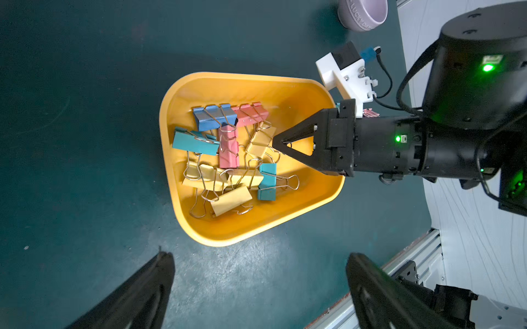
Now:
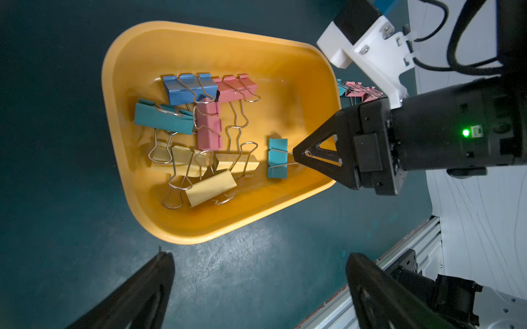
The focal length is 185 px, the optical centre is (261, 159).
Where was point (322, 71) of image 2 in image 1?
[322, 97]
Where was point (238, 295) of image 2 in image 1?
[251, 297]
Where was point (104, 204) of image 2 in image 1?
[146, 213]
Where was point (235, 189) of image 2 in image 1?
[251, 202]
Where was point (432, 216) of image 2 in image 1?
[432, 229]
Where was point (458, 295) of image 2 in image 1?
[455, 303]
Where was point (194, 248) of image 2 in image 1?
[215, 252]
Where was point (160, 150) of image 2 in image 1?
[192, 169]
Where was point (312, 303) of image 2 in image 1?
[317, 308]
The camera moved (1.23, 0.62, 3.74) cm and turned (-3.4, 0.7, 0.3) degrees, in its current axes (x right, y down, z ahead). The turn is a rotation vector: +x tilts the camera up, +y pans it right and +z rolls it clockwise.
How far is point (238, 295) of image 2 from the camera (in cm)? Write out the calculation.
Same point in image 1: (251, 297)
Lens distortion: small, but non-square pixels can throw off triangulation
Estimated depth ≈ 22.6 cm
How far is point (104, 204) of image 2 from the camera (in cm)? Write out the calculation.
Same point in image 1: (146, 213)
Lens distortion: small
Without the rotation = (146, 213) rotated by (3.4, -0.7, -0.3) degrees = (145, 202)
Disparity in x = 145 − 104 = 41 px
Pixels from centre = 145 − 261 = -116 px
Depth = (focal length × move right − pixels from centre × move ahead) / disparity = (185 × 1.23 − (-116) × 3.74) / 41 = (227.55 − (-433.84)) / 41 = 661.39 / 41 = 16.1 cm
